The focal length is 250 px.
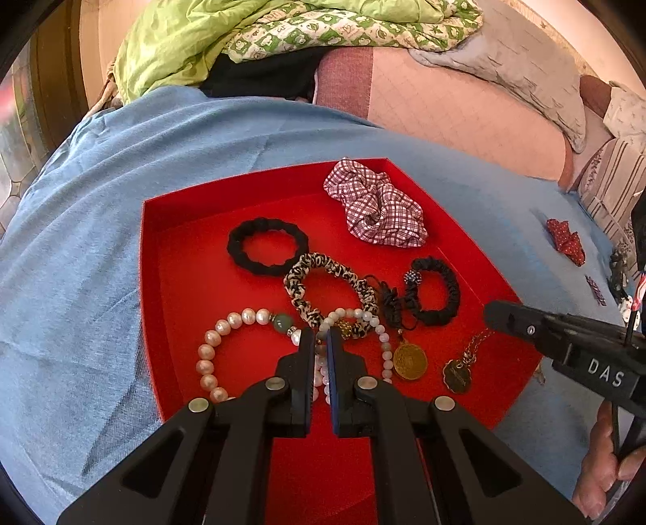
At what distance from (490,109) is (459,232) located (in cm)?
46.6

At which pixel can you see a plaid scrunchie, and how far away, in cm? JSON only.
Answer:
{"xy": [375, 209], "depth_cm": 18.6}

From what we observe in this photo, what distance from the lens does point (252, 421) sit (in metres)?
0.060

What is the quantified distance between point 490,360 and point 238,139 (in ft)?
1.171

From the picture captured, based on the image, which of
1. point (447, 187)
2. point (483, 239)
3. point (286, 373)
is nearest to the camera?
point (286, 373)

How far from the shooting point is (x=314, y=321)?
0.141 meters

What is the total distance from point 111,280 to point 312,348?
167 millimetres

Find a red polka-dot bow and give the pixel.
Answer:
[565,240]

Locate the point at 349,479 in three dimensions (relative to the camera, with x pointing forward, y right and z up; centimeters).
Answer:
(9.7, 1.5, -11.2)

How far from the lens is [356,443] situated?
11.1 cm

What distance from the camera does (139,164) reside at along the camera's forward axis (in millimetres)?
222

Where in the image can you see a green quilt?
(245, 34)

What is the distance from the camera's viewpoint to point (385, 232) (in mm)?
190

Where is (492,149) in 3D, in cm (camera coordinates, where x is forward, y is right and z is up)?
(43.3, 40.5, 28.6)

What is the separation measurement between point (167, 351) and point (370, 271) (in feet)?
0.489

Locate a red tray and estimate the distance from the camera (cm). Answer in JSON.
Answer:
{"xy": [181, 249], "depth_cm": 16.8}

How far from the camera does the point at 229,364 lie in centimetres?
12.7

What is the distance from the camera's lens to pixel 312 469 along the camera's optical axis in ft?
0.327

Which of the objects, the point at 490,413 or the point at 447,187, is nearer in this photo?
the point at 490,413

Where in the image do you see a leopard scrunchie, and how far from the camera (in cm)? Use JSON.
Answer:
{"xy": [326, 279], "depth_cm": 17.1}

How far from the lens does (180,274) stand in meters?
0.156

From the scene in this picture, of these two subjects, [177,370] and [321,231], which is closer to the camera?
[177,370]
